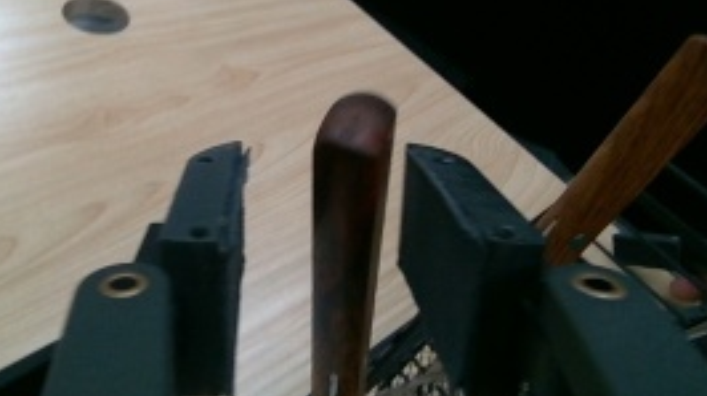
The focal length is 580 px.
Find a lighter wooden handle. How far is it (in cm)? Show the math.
Pixel: (649, 139)
Opposite edges: (616, 127), (661, 169)
Size in the image = √((661 − 616)² + (169 − 127)²) = 62 px
Actual size ≈ 1.5 cm
Depth = focal length × actual size ÷ size in the image = 580 × 1.5 ÷ 62 = 14.0 cm
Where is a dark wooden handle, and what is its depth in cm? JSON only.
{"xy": [349, 240], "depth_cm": 9.3}
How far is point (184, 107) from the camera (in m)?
0.391
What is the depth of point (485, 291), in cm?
7.6
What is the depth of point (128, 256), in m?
0.301
